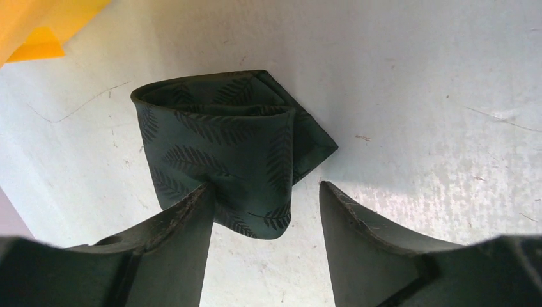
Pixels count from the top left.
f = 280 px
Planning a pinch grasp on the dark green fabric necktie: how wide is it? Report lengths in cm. 10.1 cm.
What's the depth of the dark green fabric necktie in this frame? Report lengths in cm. 12.3 cm.
